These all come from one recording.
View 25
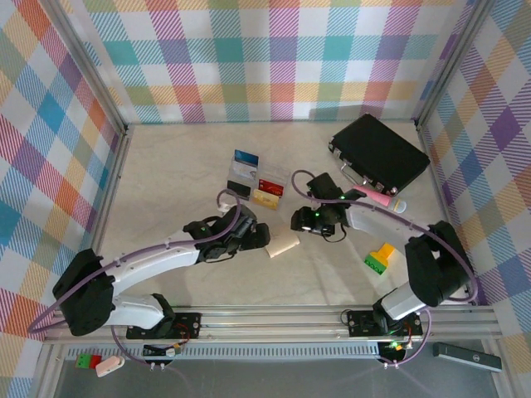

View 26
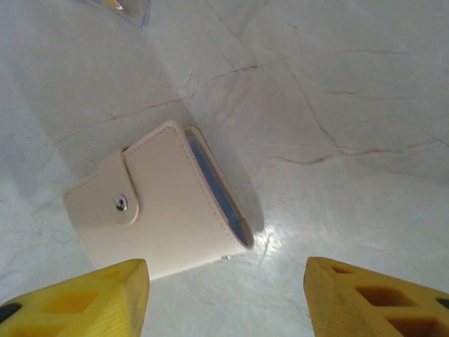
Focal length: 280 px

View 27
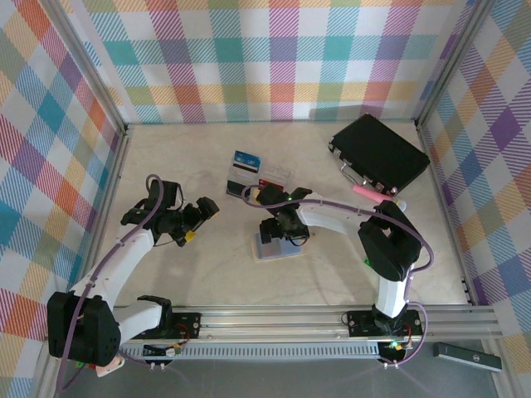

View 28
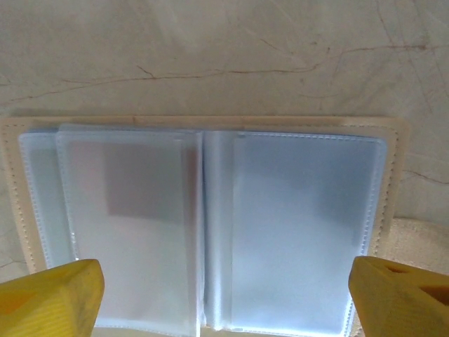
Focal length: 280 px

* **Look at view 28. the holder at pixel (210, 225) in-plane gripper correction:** Left 0.6 cm; up 0.2 cm
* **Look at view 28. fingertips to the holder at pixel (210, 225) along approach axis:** 2.4 cm
